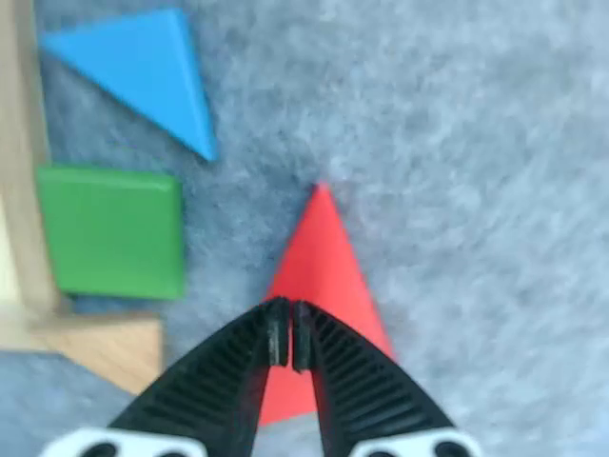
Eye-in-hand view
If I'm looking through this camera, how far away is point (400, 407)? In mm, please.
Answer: 85 millimeters.
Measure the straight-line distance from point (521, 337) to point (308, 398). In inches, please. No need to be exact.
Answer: 3 inches.
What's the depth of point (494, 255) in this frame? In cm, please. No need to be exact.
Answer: 12 centimeters.
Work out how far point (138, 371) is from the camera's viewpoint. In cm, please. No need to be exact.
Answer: 14 centimeters.
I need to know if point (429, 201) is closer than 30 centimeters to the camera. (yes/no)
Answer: Yes.
